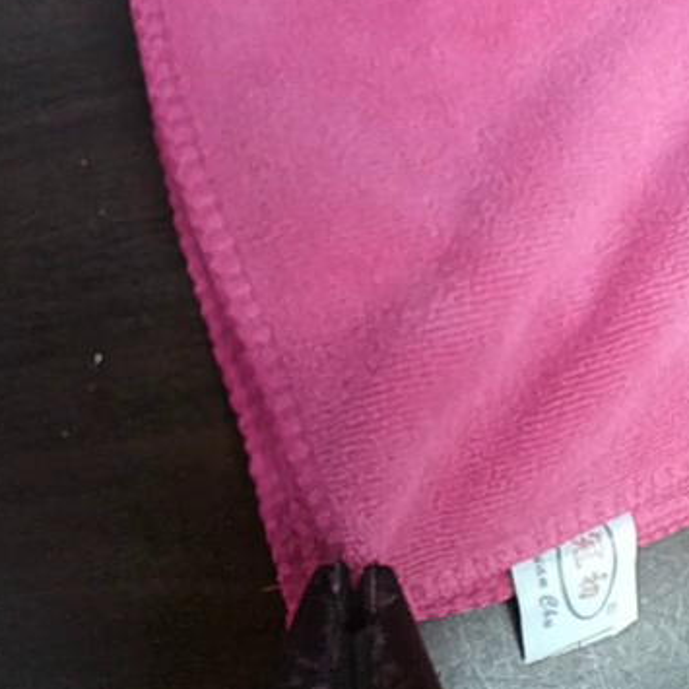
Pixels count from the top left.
Question: depth of the small white sewn-in label at pixel (577, 590)
Answer: 10.1 cm.

Question: Is my end effector aligned on the small white sewn-in label at pixel (577, 590) inside 2 cm? (yes/no)
Answer: No.

Question: What distance is the pink towel at pixel (559, 169) from the robot's fingertips?
Answer: 8.0 cm.

